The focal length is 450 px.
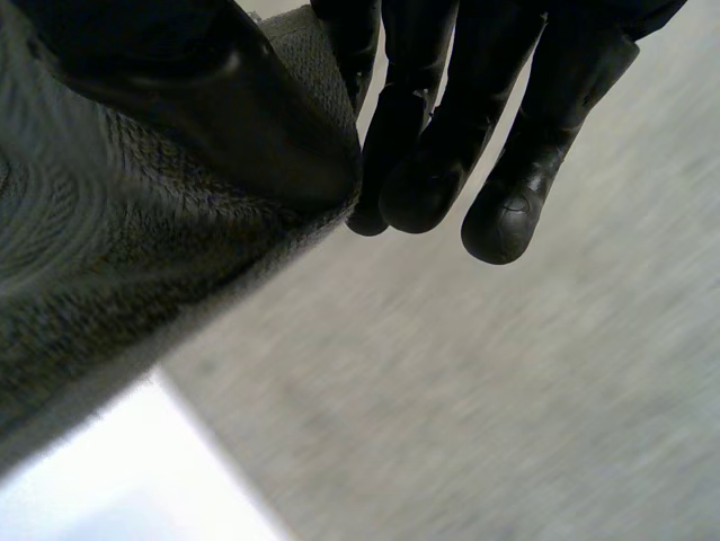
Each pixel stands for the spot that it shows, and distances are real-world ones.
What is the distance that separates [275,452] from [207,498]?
0.128m

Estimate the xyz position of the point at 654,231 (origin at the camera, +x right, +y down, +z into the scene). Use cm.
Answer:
(43.4, -5.7, 65.3)

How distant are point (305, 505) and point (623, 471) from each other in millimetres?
484

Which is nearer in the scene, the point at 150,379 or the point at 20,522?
the point at 20,522

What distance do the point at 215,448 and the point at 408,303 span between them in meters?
0.391

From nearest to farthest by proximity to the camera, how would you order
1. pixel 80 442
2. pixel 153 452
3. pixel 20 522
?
1. pixel 20 522
2. pixel 80 442
3. pixel 153 452

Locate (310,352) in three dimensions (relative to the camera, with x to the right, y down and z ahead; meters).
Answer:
(-0.080, 0.131, 0.713)

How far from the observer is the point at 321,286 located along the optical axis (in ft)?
2.342

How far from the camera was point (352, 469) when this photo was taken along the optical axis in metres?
0.700

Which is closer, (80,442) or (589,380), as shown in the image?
(80,442)

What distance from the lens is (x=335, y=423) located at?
0.705 metres

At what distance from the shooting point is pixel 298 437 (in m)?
0.711

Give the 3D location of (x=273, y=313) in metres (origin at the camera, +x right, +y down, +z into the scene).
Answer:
(-0.141, 0.070, 0.721)

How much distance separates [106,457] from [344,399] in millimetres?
332

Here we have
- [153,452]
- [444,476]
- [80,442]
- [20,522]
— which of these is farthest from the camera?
[444,476]

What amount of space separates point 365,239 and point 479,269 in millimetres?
183

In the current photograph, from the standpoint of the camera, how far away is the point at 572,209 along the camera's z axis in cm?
66.9

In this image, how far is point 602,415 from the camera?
66.0cm

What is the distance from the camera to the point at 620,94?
659 mm

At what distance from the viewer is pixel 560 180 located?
671 mm

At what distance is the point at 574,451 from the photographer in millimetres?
664

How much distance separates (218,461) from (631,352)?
651 millimetres
